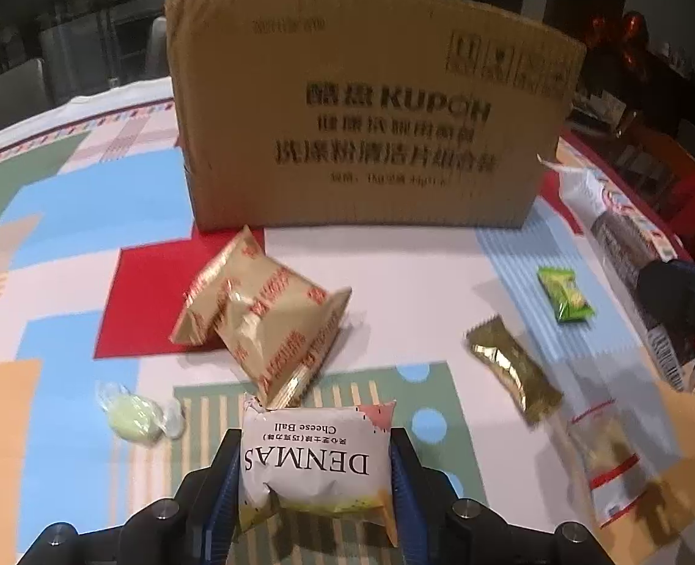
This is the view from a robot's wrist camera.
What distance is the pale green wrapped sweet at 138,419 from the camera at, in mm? 134 millimetres.
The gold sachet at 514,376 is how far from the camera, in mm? 171 millimetres.
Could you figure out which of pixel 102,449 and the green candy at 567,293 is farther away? The green candy at 567,293.
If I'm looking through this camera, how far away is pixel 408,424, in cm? 15.7 centimetres.
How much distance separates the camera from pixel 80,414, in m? 0.139 metres.
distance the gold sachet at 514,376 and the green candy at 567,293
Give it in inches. 3.2 inches.
